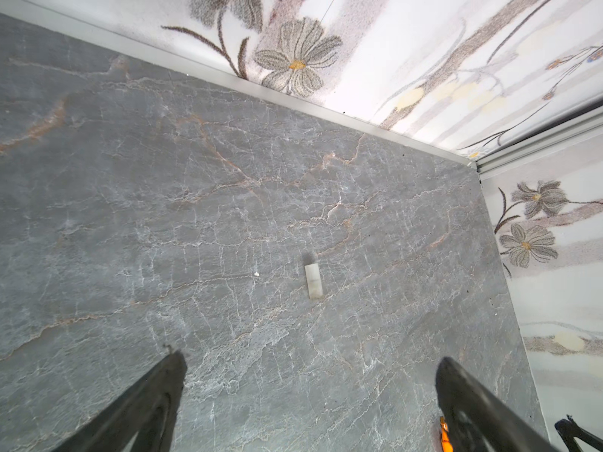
How far does the camera sit from pixel (94,249)? -> Around 19.0 centimeters
Is pixel (596,271) less than 30 centimeters from the camera? Return a boolean. -> False
What's the length of the vector from pixel (108,321) to pixel (525,174)? -> Around 81.5 centimeters
Let me know the depth of pixel (159,162). -> Around 22.7 centimeters
Which is nearer to the camera, would you say: pixel (108,321) or pixel (264,249)? -> Pixel (108,321)
Where along the depth axis is pixel (386,151), counting from the camera? -> Around 41.9 centimeters
